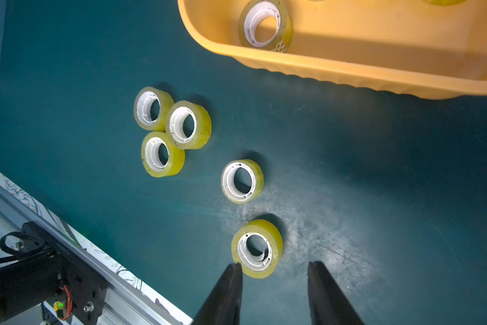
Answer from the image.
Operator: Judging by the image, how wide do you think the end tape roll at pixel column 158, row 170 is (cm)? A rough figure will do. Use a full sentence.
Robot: The width across the end tape roll at pixel column 158, row 170 works out to 5cm.
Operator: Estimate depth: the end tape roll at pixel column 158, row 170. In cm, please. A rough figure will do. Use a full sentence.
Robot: The scene depth at the end tape roll at pixel column 158, row 170 is 22cm.
